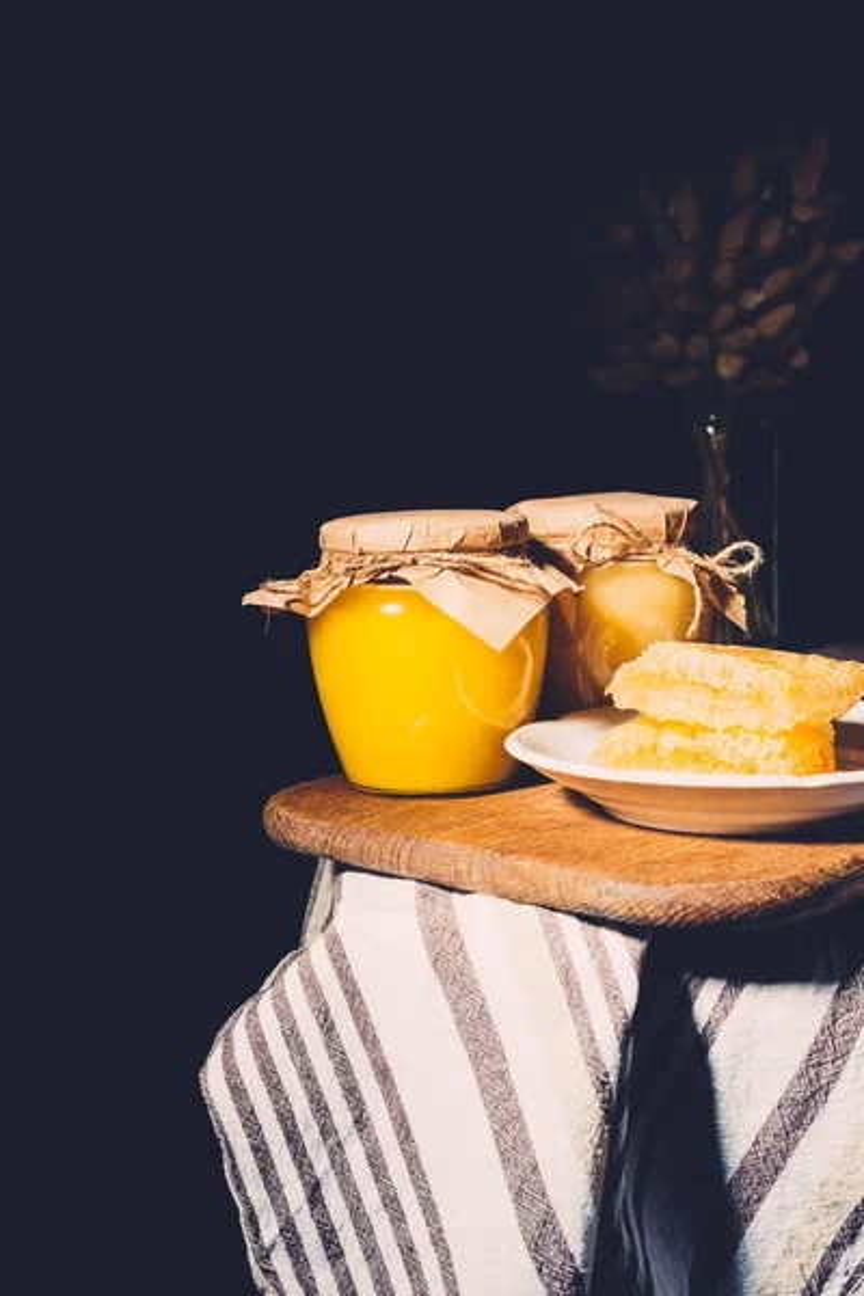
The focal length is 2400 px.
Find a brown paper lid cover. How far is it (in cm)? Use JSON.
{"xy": [426, 532], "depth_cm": 98.8}
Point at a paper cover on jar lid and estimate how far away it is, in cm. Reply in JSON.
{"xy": [433, 567], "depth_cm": 98.5}
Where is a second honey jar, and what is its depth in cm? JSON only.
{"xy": [623, 586], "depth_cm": 106.5}
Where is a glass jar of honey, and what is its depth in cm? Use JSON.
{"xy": [426, 644], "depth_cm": 98.9}
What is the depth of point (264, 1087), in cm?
95.7
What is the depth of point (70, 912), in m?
1.131
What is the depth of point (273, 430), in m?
1.194
